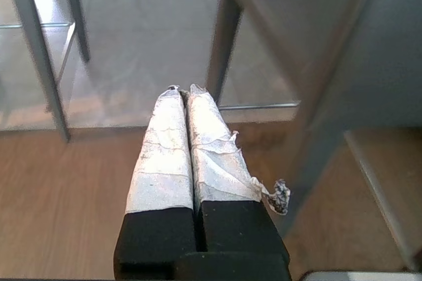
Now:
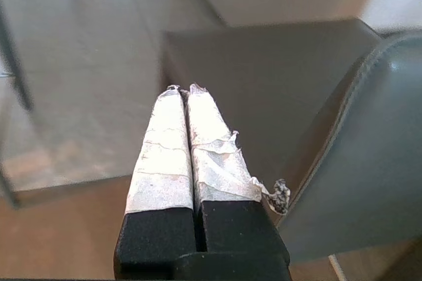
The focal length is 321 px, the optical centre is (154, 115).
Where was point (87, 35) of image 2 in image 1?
[146, 3]
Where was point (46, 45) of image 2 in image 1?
[106, 9]
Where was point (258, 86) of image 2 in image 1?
out of view
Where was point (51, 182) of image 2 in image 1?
[101, 123]
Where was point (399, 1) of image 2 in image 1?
out of view
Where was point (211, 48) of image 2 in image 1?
out of view
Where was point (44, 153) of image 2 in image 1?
[96, 99]
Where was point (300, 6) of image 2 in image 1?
out of view
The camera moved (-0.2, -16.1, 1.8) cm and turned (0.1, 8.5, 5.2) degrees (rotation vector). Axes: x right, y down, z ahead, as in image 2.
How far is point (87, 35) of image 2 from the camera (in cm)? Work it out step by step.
In image 1: (146, 3)
Lens distortion: small
Without the rotation = (146, 3) rotated by (-0.1, -8.5, -5.2) degrees = (88, 5)
Parallax in y = 5 - 35 = -30 px
Pixels from centre = 5 - 115 = -110 px
Depth = (focal length * move down - pixels from centre * move ahead) / parallax = (321 * (-16.1) - (-110) * 1.8) / (-30) = (-5168.1 - (-198)) / (-30) = -4970.1 / (-30) = 165.7 cm
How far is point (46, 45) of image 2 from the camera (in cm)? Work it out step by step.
In image 1: (106, 9)
Lens distortion: small
Without the rotation = (106, 9) rotated by (-0.1, -8.5, -5.2) degrees = (46, 13)
Parallax in y = 13 - 45 = -32 px
Pixels from centre = 13 - 115 = -102 px
Depth = (focal length * move down - pixels from centre * move ahead) / parallax = (321 * (-16.1) - (-102) * 1.8) / (-32) = (-5168.1 - (-183.6)) / (-32) = -4984.5 / (-32) = 155.8 cm
